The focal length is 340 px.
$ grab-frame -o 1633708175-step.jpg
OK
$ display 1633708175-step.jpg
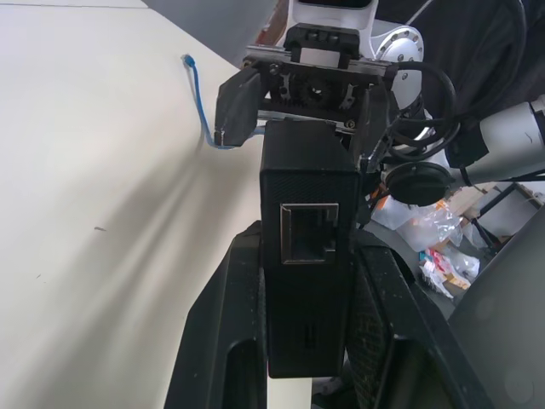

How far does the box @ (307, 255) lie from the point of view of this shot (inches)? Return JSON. {"estimate_in": 3}
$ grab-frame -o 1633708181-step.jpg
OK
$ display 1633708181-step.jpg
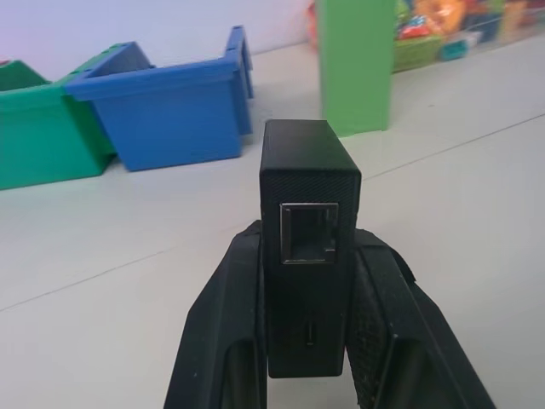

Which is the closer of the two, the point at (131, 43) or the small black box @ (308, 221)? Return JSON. {"estimate": "small black box @ (308, 221)"}
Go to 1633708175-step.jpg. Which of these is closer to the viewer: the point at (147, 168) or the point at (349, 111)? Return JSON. {"estimate": "point at (349, 111)"}
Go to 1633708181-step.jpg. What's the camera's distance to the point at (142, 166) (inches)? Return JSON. {"estimate_in": 12}
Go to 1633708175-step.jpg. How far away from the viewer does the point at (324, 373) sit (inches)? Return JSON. {"estimate_in": 3}
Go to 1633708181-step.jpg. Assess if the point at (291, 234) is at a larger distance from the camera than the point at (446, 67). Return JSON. {"estimate": false}
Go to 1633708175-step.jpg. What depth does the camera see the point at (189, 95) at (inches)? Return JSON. {"estimate_in": 16}
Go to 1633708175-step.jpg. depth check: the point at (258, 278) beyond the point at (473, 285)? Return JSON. {"estimate": false}
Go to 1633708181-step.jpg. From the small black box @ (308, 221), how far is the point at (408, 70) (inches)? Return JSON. {"estimate_in": 16}
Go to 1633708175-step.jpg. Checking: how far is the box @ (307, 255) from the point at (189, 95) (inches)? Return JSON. {"estimate_in": 15}
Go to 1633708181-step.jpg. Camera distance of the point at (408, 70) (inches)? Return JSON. {"estimate_in": 16}
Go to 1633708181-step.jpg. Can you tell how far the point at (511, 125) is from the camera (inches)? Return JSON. {"estimate_in": 11}
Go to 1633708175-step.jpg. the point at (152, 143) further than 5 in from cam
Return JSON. {"estimate": true}
